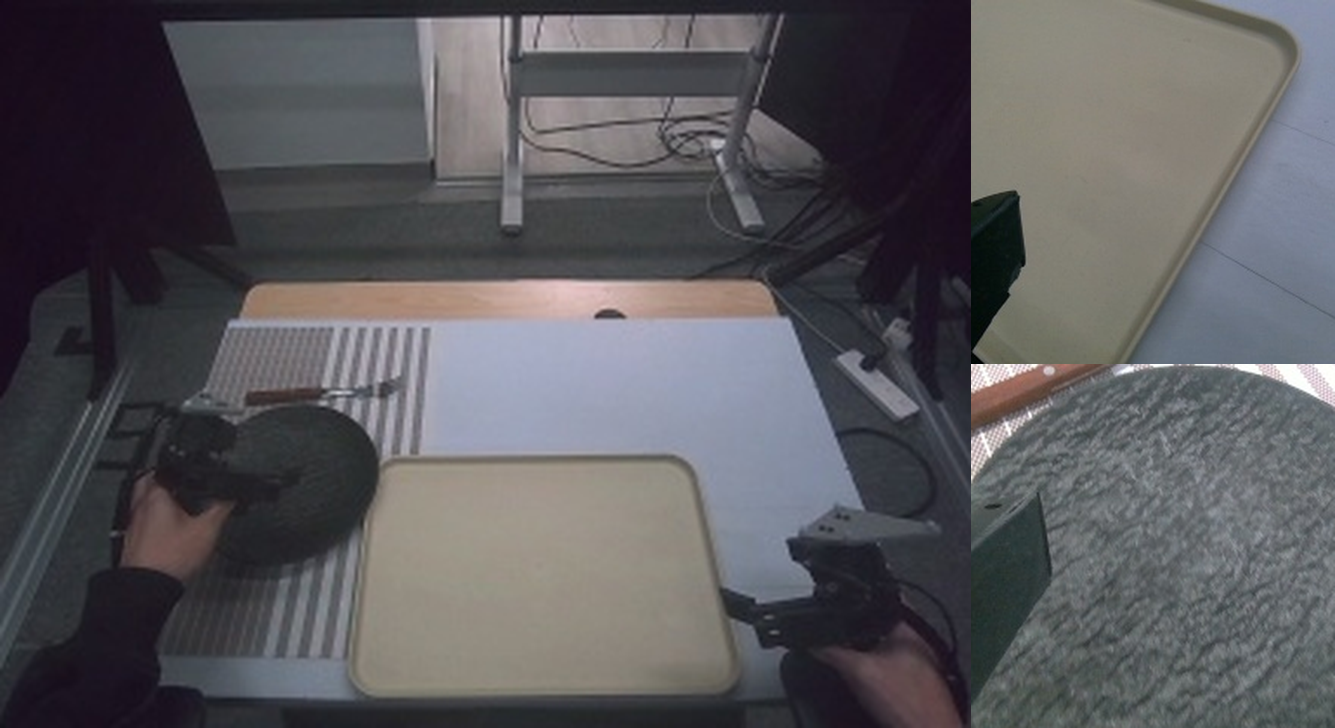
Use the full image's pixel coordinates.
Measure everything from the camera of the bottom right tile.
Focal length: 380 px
What's the depth to the dark slate plate at <1209, 557> (cm)?
Answer: roughly 16.8 cm
camera to the spot at pixel <1107, 687> distance pls
(in cm)
Answer: roughly 15.2 cm
Can you estimate how far the dark slate plate at <1209, 557> is from the spot at pixel <1025, 512> (cm)?
Answer: roughly 10.1 cm
In this picture, how far from the camera is the spot at pixel <1025, 512> (cm)?
Answer: roughly 8.2 cm
Check if the spot at pixel <1030, 640> is closer to camera than the spot at pixel <1113, 392>. Answer yes or no.
Answer: yes
